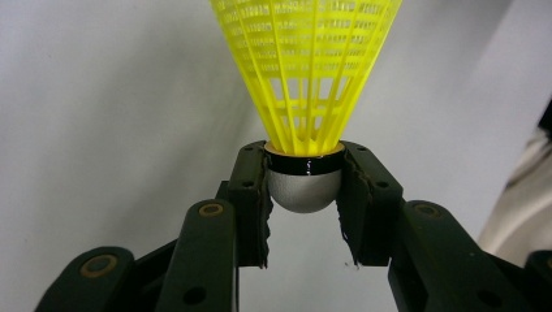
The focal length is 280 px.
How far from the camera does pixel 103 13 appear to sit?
0.427ft

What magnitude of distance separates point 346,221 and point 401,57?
12.3 cm

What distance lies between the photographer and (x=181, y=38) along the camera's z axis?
0.454 ft

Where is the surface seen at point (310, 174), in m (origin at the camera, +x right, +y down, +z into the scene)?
(0.009, 0.005, 0.075)

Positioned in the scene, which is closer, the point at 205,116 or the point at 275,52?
the point at 275,52

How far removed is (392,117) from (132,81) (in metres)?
0.14

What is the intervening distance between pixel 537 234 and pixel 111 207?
0.29 metres

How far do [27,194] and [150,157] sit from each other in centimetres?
5.7

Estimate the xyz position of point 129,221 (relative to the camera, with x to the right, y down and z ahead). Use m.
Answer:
(-0.074, 0.033, 0.142)

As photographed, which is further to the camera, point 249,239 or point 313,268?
point 313,268

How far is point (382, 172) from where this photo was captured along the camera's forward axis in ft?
0.25

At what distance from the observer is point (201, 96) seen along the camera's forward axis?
0.14 meters

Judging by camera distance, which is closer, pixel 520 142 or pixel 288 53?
pixel 288 53

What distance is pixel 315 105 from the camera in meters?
0.07

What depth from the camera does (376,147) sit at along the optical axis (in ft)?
0.55

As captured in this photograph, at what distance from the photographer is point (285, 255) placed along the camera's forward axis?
16.2 centimetres

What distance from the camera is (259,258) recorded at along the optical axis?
0.08 meters

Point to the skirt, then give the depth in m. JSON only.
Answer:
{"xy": [306, 64], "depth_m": 0.063}
